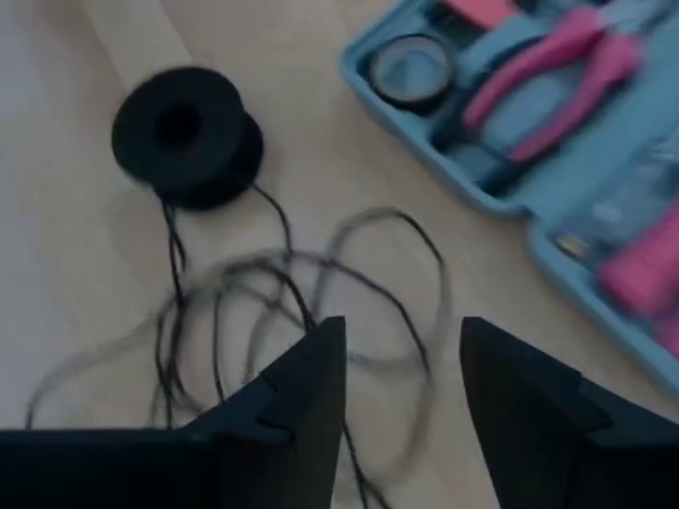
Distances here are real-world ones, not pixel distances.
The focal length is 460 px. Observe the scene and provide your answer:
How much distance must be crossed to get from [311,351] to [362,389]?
0.451 feet

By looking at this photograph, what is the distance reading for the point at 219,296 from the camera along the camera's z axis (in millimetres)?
233

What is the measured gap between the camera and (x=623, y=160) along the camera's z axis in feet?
0.65

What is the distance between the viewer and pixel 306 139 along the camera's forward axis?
0.25 meters

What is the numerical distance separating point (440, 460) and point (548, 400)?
0.15m

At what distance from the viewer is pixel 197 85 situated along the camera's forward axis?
22.9 cm

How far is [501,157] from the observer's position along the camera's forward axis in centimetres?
21.4

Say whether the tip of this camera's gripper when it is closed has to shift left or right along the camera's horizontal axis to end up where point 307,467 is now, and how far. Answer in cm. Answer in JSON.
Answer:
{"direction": "left", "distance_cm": 2.0}

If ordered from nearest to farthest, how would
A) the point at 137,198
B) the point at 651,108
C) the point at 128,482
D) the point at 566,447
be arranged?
the point at 128,482 < the point at 566,447 < the point at 651,108 < the point at 137,198

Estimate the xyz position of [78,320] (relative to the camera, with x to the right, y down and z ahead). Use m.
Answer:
(-0.134, 0.034, 0.241)

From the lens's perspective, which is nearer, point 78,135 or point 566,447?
point 566,447

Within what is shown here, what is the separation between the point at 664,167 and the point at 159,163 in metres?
0.23

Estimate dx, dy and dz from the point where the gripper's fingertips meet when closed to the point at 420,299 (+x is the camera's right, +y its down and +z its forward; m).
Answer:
(0.024, 0.002, 0.110)

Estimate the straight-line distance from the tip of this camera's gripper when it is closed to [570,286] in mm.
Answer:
117

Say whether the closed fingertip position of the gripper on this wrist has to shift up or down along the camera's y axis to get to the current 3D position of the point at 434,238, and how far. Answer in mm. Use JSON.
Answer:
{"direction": "up", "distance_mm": 27}

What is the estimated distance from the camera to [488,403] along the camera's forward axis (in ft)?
0.28

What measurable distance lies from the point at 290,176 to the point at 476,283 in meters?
0.11

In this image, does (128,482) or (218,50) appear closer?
(128,482)

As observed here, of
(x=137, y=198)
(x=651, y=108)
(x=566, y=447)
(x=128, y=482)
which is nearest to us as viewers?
(x=128, y=482)

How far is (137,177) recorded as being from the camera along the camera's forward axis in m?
0.22

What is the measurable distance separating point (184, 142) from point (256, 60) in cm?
7.7

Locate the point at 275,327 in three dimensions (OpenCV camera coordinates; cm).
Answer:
(-3.1, 3.6, 22.5)

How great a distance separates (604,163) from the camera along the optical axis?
0.20 metres

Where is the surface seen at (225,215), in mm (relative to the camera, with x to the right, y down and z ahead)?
(-60, -20, 245)

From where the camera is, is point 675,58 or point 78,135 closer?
point 675,58

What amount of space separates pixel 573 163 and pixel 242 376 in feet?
0.60

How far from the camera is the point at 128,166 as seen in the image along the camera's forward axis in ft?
0.73
